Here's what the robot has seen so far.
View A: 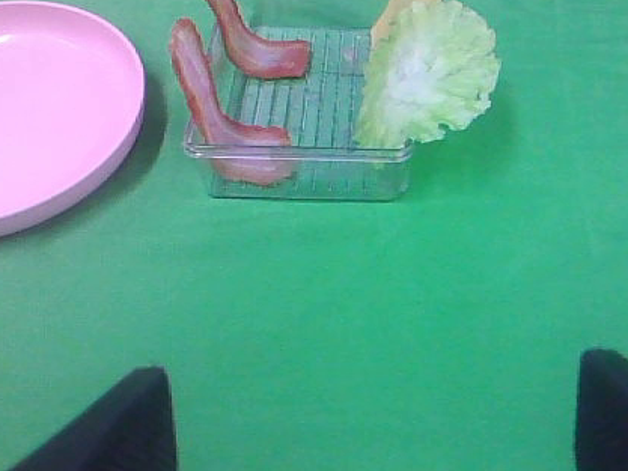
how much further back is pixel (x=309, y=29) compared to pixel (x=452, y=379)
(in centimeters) 18.5 centimetres
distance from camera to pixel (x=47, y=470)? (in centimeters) 8.8 centimetres
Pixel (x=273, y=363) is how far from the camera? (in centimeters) 39.3 centimetres
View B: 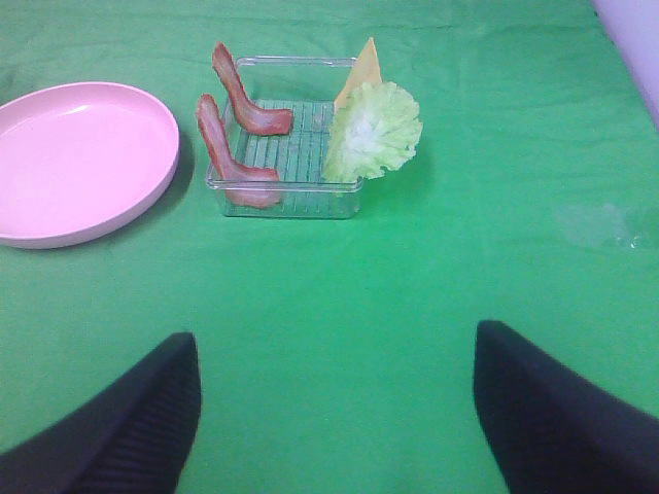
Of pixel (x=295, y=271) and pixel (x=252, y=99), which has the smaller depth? Pixel (x=295, y=271)
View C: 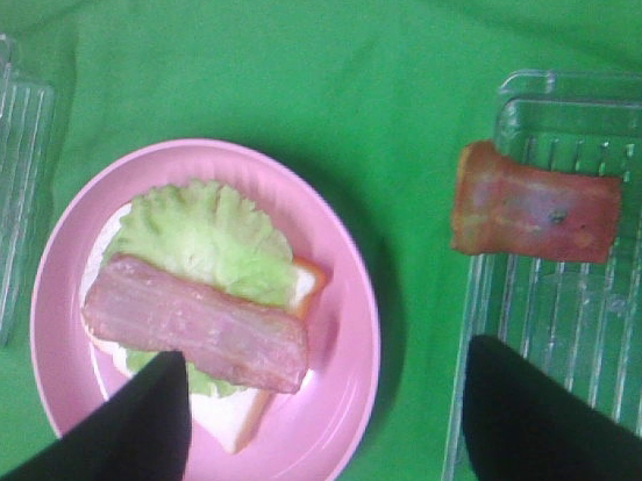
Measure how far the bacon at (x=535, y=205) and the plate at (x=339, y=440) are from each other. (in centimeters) 15.5 centimetres
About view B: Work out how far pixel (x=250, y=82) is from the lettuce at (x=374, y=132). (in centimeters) 19.4 centimetres
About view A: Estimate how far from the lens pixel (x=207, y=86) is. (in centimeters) 44.9 centimetres
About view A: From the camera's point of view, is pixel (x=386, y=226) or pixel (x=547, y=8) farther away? Pixel (x=547, y=8)
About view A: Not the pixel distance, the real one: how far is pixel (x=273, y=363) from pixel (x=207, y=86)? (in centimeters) 17.0 centimetres
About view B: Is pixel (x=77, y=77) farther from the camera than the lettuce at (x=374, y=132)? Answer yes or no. Yes
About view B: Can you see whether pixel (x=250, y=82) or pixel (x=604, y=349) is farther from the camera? Pixel (x=250, y=82)
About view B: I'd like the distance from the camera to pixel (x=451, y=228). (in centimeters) 45.2 centimetres
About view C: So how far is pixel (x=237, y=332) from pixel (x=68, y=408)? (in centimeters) 12.2 centimetres
